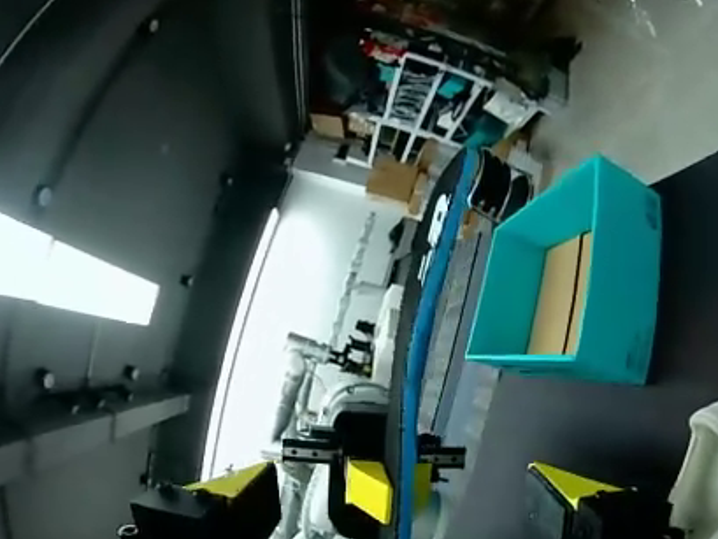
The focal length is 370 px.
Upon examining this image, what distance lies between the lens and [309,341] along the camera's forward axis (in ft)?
5.58

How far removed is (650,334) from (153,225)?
412.2 centimetres

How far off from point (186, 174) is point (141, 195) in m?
0.85

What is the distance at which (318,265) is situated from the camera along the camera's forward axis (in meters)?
4.96

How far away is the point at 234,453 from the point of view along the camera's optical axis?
14.348 ft

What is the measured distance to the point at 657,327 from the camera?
0.37 meters

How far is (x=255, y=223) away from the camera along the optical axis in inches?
198.48

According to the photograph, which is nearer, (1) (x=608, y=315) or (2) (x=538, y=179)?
(1) (x=608, y=315)

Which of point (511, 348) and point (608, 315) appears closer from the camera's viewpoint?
point (608, 315)

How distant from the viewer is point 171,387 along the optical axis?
445.8 cm

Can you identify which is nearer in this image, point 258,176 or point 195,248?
point 195,248

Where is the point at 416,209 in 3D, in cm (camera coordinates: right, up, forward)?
(43.0, 46.0, 276.6)

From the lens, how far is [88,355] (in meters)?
2.69

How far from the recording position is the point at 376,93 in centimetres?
351.5

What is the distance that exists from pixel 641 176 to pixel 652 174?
0.284 feet

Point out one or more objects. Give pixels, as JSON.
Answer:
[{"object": "insole", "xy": [423, 341]}]

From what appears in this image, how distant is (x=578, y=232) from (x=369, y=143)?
4685 mm

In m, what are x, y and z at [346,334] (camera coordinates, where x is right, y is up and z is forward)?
(-0.146, -0.747, 4.227)
